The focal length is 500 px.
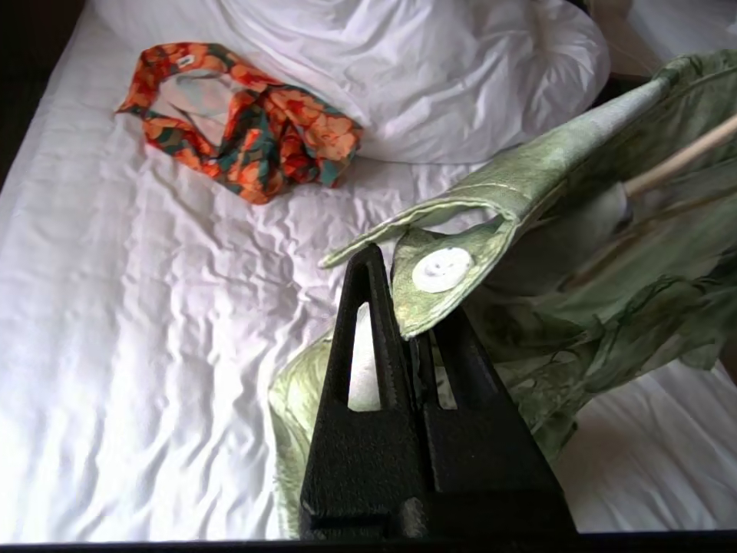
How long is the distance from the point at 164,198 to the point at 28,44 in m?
1.351

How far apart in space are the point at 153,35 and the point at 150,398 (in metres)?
0.741

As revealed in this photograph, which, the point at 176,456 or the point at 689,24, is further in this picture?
the point at 689,24

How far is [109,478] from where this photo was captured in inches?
21.50

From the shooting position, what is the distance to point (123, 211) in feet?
2.552

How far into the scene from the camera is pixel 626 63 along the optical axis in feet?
5.285

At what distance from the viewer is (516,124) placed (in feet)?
3.229

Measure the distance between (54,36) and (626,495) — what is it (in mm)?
2071

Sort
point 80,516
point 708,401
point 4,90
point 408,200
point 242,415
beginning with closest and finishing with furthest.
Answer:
point 80,516 < point 242,415 < point 708,401 < point 408,200 < point 4,90

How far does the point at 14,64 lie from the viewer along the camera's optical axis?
5.304 ft

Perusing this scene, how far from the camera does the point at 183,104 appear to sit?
0.890m

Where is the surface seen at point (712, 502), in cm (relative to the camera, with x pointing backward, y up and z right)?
(-66.4, -30.1, 45.6)

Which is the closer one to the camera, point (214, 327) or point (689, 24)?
point (214, 327)

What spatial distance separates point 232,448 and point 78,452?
17.8 cm

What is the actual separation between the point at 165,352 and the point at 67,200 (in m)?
0.329

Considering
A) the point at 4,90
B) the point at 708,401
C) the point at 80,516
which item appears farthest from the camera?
the point at 4,90

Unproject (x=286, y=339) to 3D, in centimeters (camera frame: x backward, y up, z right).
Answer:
(-70.2, -9.0, -11.9)

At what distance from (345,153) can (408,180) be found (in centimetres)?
16.0

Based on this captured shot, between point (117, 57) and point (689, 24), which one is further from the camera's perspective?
point (689, 24)

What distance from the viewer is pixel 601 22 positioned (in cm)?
177.0

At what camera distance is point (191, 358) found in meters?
0.656

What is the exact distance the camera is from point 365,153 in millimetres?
947

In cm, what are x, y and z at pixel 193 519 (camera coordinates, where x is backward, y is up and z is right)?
(-53.9, -27.4, -19.9)
